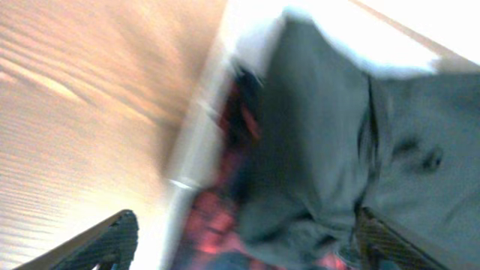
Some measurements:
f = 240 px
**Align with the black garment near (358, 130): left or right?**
right

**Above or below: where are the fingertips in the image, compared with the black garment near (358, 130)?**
below

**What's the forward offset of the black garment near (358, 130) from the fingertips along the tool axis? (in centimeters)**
9.5

